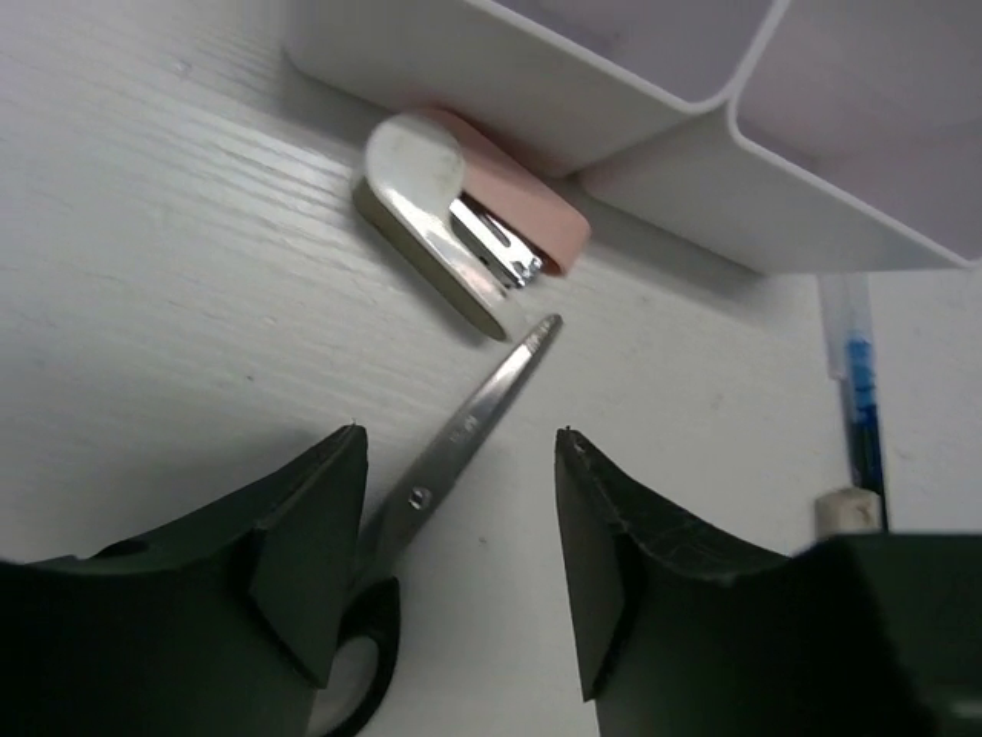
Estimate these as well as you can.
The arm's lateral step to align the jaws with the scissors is 3.0cm to the left.
